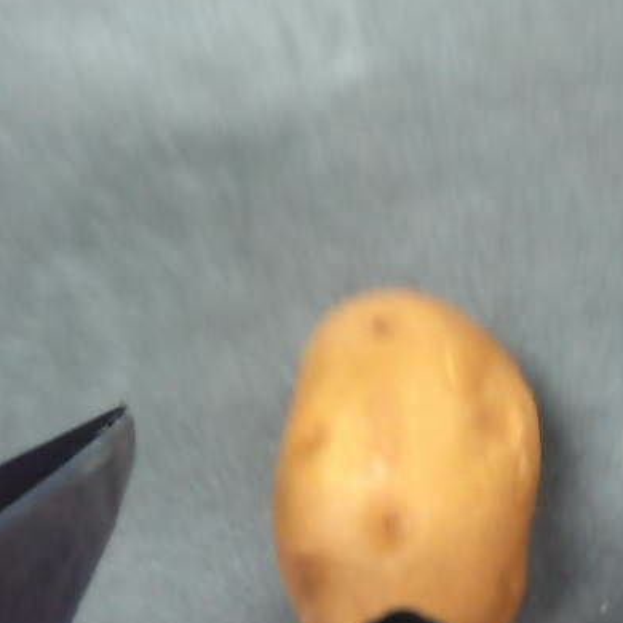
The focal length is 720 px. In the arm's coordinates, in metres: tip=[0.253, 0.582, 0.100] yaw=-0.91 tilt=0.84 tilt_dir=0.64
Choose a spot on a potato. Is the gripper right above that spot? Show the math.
Potato: pixel (408, 473)
Where the gripper would land: (389, 453)
Gap right in the picture ≈ 0.004 m
Gap up in the picture ≈ -0.004 m
Picture right, in the arm's axes = (cos(yaw), sin(yaw)) = (cos(-0.91), sin(-0.91)) = (0.614, -0.790)
Picture up, in the arm's axes = (-sin(yaw), cos(yaw)) = (0.790, 0.614)
Move = gap right · picture right + gap up · picture up = 0.004 · (0.614, -0.790) + (-0.004) · (0.790, 0.614) = (-0.001, -0.006) m
New position = tip + move = (0.253, 0.582) + (-0.001, -0.006) = (0.252, 0.576) m
Distance to move = √((-0.001)² + (-0.006)²) = 0.006 m
Lined up (within 0.02 m)? 0.006 < 0.02, so yes
